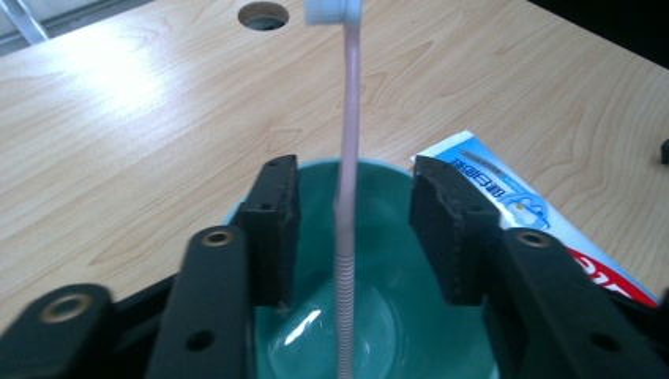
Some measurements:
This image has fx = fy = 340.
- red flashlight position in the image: Red flashlight not visible
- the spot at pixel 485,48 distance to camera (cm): 33
